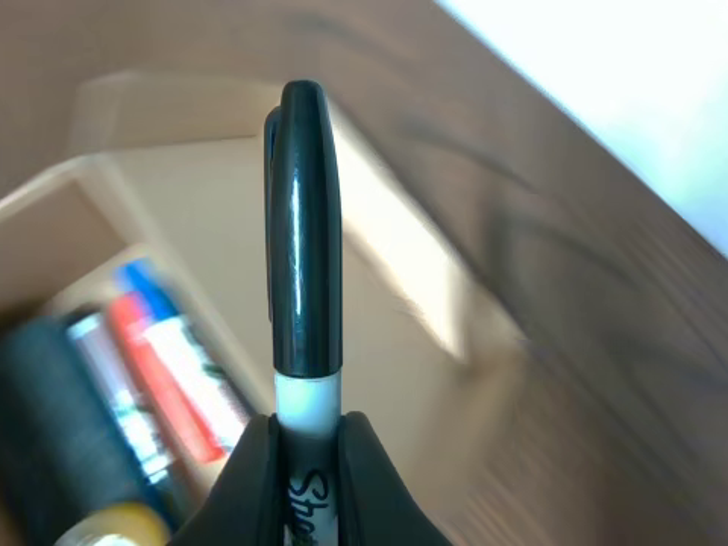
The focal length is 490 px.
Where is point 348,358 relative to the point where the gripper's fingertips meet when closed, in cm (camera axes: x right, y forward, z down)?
(0.2, 14.1, 0.6)

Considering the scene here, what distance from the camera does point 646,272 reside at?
35.0cm

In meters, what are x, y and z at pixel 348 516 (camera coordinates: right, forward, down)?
(-0.002, 0.068, 0.033)

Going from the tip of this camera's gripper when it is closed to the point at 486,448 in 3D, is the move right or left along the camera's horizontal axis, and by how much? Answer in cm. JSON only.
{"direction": "right", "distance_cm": 8.1}

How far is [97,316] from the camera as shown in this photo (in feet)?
0.871

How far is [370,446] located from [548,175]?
1.040 feet

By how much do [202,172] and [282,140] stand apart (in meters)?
0.179

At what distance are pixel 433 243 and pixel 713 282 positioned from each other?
211 millimetres

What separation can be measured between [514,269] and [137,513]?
26.1 cm

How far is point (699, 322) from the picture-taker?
347 mm

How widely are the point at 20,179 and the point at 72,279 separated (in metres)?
0.079

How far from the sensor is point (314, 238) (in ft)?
0.265

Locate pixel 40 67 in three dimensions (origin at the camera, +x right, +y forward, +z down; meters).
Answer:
(-0.218, 0.308, -0.139)

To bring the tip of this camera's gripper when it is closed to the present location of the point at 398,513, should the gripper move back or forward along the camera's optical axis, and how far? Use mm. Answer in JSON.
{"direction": "back", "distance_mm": 33}

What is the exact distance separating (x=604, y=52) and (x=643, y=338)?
0.662 feet

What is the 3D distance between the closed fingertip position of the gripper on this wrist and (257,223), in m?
0.171

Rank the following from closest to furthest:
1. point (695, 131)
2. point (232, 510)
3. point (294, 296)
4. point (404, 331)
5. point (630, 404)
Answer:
point (232, 510) → point (294, 296) → point (404, 331) → point (630, 404) → point (695, 131)

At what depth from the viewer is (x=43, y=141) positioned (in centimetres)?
29.6

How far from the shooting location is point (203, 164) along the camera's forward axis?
0.813 feet

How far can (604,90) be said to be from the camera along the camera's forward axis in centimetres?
37.0

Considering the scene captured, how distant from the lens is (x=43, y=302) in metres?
0.268

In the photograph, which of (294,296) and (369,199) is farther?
(369,199)

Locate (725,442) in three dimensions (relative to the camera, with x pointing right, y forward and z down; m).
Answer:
(0.224, 0.329, 0.105)

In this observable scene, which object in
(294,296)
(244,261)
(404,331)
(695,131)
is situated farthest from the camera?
(695,131)

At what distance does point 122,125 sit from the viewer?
0.674 ft

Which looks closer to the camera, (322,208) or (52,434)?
(322,208)

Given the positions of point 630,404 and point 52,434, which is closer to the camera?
point 52,434
